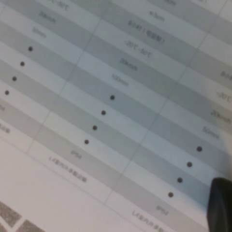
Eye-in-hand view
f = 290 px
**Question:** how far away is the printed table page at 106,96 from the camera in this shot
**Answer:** About 5.2 in from the camera.

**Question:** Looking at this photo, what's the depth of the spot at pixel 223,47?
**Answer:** 4.9 in, roughly.

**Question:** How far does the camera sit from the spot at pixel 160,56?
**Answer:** 5.1 in.

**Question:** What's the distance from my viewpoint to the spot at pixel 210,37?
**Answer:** About 4.9 in.

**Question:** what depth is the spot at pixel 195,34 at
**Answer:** Maybe 5.0 in.

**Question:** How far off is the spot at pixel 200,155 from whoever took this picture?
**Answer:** Somewhere near 4.9 in.

